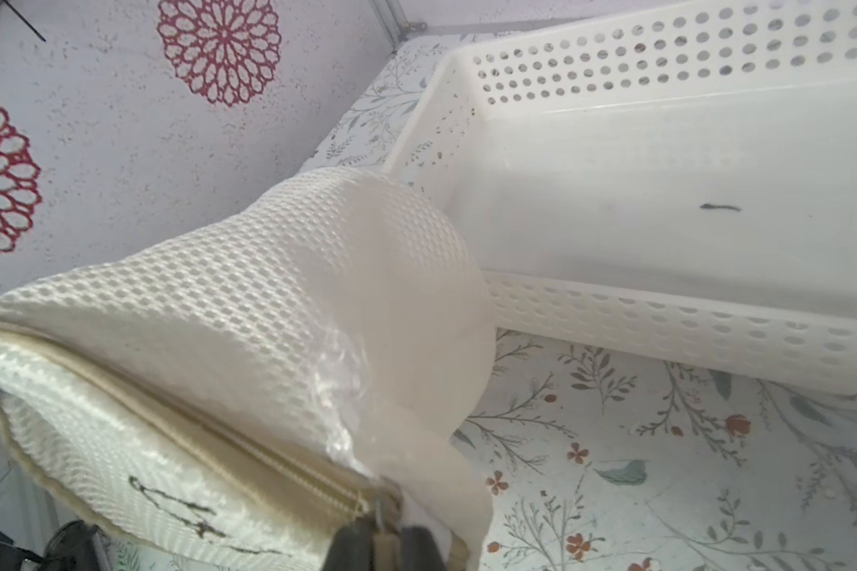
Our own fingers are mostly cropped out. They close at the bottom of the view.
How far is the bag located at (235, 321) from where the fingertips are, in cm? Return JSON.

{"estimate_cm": 6.2}

